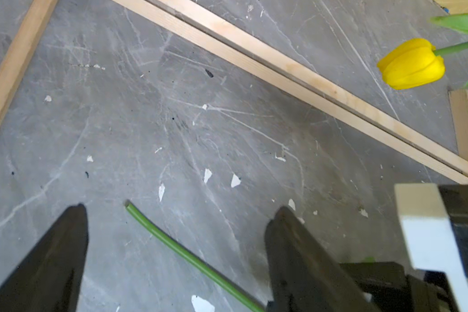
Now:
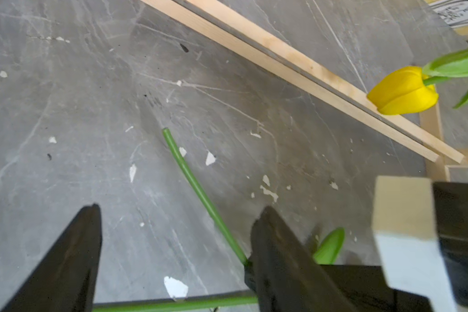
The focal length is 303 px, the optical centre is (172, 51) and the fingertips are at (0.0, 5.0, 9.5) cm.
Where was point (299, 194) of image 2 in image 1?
[327, 220]
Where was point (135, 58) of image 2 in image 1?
[163, 84]
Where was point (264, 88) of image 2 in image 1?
[288, 112]
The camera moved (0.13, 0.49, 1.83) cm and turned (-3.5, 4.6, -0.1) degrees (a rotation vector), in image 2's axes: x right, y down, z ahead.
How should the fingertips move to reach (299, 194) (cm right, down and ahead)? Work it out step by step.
Same point in image 1: (327, 220)
Lens distortion: small
Without the rotation = (327, 220) rotated by (3.5, -4.6, 0.1) degrees = (293, 191)
Parallax in x = 293 - 299 = -6 px, too small to triangulate
Depth ~ 29.8 cm
Right of the camera ~ 12.6 cm
Down from the camera ~ 13.2 cm
Offset = (right, down, depth) - fingertips = (12.6, 13.2, 29.8) - (0.0, 5.0, 9.5) = (12.6, 8.2, 20.3) cm
If I closed now, would that point be between the fingertips? no
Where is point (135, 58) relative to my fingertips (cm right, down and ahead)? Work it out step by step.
Same point in image 1: (163, 84)
Lens distortion: small
Without the rotation = (163, 84) rotated by (3.5, -4.6, 0.1) degrees = (139, 65)
Parallax in y = 65 - 58 = 7 px, too small to triangulate
Depth ~ 24.1 cm
Right of the camera = (x - centre x) * depth / focal length = (135 - 172) * 24.1 / 303 = -2.9 cm
Down from the camera = (y - centre y) * depth / focal length = (58 - 51) * 24.1 / 303 = 0.6 cm
Offset = (right, down, depth) - fingertips = (-2.9, 0.6, 24.1) - (0.0, 5.0, 9.5) = (-2.9, -4.4, 14.6) cm
If I closed now, would that point be between the fingertips? no
